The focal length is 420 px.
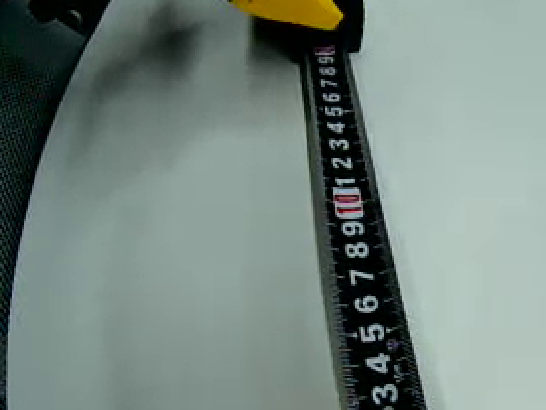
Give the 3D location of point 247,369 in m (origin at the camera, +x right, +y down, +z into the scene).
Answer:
(-0.012, 0.058, 0.144)

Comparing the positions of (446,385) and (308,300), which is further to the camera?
(308,300)

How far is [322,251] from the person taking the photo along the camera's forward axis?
0.158 m

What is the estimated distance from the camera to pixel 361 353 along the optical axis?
0.114 metres

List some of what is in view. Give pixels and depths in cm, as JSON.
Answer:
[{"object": "blade", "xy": [365, 271], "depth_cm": 13.0}]

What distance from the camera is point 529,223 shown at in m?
0.137

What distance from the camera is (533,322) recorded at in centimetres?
11.9

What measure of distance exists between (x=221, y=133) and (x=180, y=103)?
4.6 cm

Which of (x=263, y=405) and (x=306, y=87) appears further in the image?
(x=306, y=87)

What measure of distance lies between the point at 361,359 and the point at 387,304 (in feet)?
0.063

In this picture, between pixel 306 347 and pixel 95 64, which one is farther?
pixel 95 64

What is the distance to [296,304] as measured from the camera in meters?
0.150

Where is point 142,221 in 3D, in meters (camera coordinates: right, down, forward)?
(-0.063, 0.006, 0.194)

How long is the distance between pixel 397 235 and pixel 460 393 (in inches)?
2.46

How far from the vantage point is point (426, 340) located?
129mm

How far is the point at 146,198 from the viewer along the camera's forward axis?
0.201m

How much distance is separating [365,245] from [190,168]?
3.95 inches

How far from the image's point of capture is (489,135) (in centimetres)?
16.1
